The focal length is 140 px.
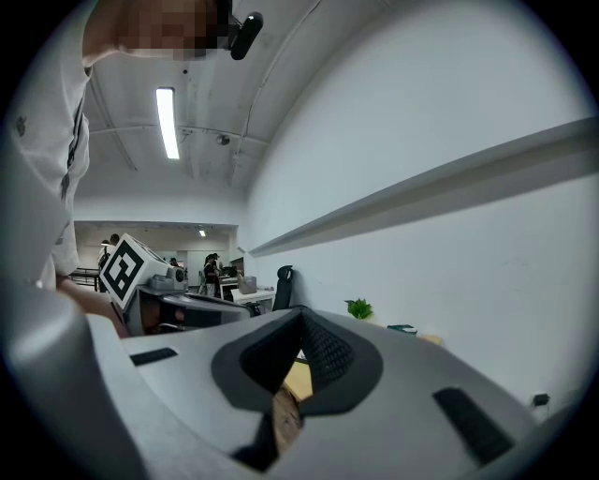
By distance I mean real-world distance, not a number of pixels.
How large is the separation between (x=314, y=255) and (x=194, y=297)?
1.210 metres

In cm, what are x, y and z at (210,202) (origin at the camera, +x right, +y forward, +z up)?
(-223.3, 306.6, 91.4)

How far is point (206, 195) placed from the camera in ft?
9.984

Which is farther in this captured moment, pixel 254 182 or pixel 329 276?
pixel 254 182

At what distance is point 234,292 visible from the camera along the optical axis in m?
2.171

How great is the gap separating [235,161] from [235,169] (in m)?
0.333

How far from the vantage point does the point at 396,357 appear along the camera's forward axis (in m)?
0.043

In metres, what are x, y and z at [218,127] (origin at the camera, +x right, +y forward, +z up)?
(-1.302, 1.694, 1.776)

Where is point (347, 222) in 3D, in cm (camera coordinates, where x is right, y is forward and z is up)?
(35.1, 101.9, 13.0)

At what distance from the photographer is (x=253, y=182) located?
3042 mm

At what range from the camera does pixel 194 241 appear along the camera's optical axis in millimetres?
4511

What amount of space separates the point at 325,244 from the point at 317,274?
0.970ft

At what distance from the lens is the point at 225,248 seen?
16.705ft

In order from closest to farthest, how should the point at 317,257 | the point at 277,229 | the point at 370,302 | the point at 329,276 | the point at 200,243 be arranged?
the point at 370,302
the point at 329,276
the point at 317,257
the point at 277,229
the point at 200,243

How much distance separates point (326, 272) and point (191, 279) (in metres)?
5.277

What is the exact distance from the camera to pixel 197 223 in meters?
2.888

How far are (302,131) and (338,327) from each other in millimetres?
1733

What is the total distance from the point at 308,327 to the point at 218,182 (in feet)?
13.595

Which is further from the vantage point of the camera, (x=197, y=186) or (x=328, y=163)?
(x=197, y=186)

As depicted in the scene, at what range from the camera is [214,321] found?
0.410 feet

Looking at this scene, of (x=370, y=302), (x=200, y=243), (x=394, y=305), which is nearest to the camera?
(x=394, y=305)

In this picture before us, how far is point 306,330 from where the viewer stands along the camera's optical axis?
0.089 m

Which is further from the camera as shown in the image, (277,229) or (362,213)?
(277,229)
